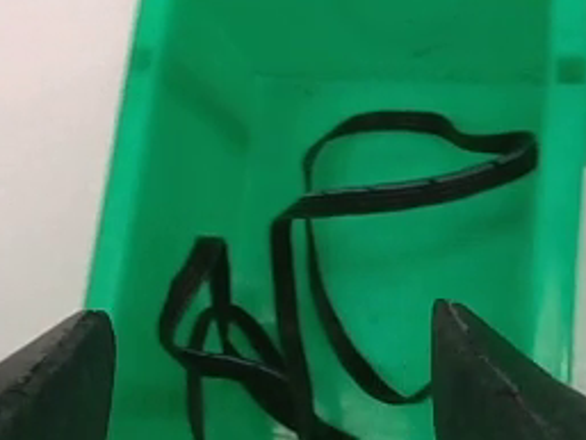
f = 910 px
[request] If I drew a straight line from the green bin near [163, 153] to the spot at pixel [265, 14], how long would it be?
a: 52 mm b: 113 mm c: 24 mm d: 245 mm
[reply] a
[request] what is distance of the green bin near [163, 153] to the camera
a: 122 mm b: 531 mm c: 254 mm
[reply] c
[request] Which object has the greater depth, the spot at pixel [60, 306] or the spot at pixel [265, 14]?
a: the spot at pixel [60, 306] b: the spot at pixel [265, 14]
[reply] a
[request] The spot at pixel [28, 409] — depth?
a: 456 mm b: 958 mm c: 217 mm d: 103 mm
[reply] d
[request] Between the spot at pixel [511, 55] and the spot at pixel [238, 356], what's the distance?
a: 122 mm b: 77 mm c: 194 mm
[reply] a
[request] Say the depth of the spot at pixel [548, 147].
a: 209 mm b: 454 mm c: 308 mm
[reply] a
[request] Looking at this photo, what's the depth of the spot at pixel [238, 356]?
a: 275 mm b: 194 mm
[reply] a
[request] How far does the camera sit from the spot at pixel [511, 55]?
a: 147 mm b: 265 mm
[reply] b
